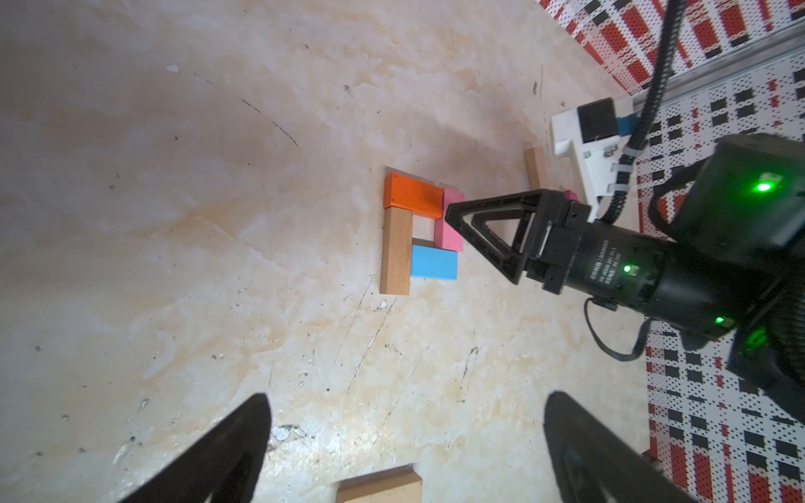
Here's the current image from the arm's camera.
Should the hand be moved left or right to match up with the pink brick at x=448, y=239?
right

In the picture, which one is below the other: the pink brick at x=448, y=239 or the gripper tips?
the gripper tips

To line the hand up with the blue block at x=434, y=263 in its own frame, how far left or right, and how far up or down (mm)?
right by 28mm / down by 50mm

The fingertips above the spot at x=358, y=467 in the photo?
yes

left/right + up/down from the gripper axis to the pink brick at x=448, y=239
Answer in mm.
right by 44mm / down by 36mm

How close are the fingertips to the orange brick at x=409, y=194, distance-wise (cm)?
19.9cm

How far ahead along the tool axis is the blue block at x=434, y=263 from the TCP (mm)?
181mm

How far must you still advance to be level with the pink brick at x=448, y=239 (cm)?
20.2cm

